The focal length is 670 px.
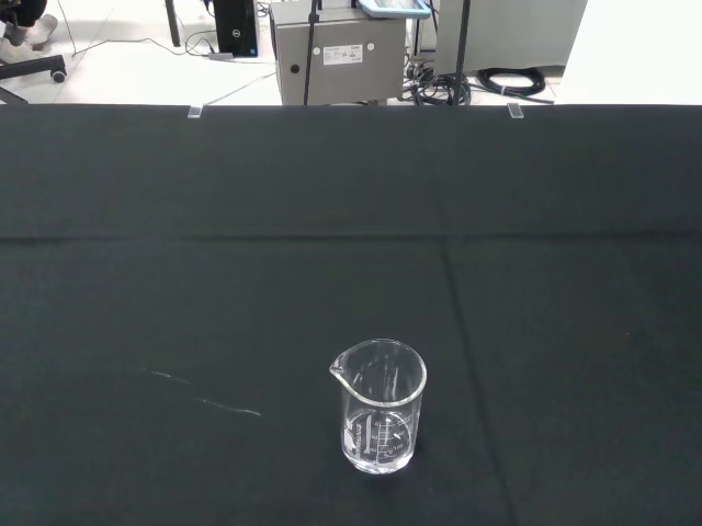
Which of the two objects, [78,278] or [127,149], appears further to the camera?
[127,149]

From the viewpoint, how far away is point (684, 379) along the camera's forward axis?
2.132 feet

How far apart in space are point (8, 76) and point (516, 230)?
2277 mm

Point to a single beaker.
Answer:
(381,407)

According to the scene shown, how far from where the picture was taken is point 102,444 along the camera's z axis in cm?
58.0

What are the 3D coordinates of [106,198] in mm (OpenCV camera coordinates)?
(-314, -83, 857)

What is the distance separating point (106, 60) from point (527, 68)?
1666 mm

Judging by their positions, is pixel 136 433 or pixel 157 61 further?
pixel 157 61

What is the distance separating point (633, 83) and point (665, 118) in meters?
0.67

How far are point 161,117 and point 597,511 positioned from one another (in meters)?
0.80

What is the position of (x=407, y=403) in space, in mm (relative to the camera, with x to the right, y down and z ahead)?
(41, 106, 509)

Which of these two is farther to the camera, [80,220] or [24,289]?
[80,220]

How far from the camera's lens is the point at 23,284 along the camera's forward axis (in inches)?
28.77

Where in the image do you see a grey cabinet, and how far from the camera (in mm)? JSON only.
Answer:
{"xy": [341, 49], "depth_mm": 1989}

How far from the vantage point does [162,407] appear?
0.61 m

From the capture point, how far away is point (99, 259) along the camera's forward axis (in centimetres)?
76.5

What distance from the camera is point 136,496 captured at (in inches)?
21.37

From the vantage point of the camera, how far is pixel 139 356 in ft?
2.15

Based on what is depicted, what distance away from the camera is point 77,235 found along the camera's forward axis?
79.9cm
